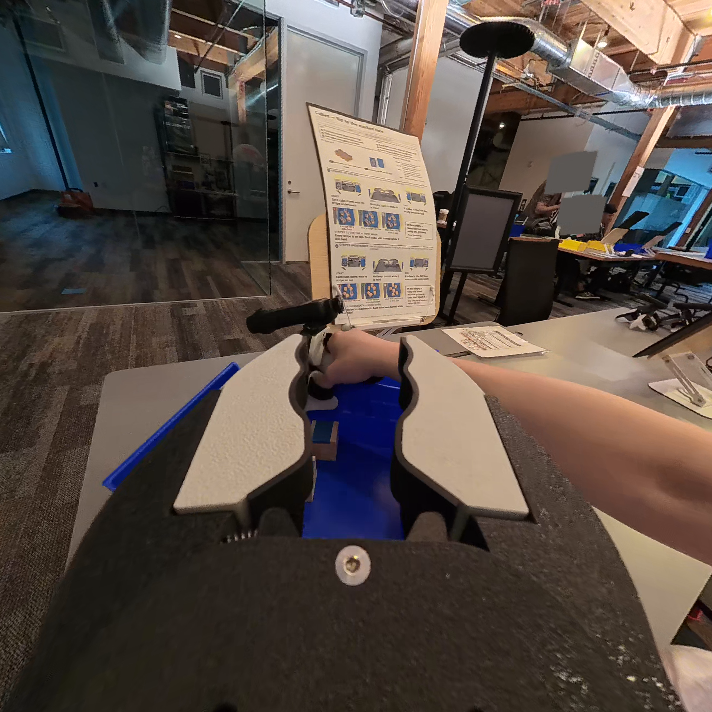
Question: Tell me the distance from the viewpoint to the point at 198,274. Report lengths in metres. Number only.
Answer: 3.37

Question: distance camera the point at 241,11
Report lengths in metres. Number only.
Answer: 3.05

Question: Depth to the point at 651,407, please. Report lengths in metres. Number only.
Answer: 0.85

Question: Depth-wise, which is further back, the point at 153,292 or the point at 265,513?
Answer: point at 153,292

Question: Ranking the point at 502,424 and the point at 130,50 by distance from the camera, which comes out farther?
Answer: point at 130,50

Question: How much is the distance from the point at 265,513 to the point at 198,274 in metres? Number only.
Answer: 3.86

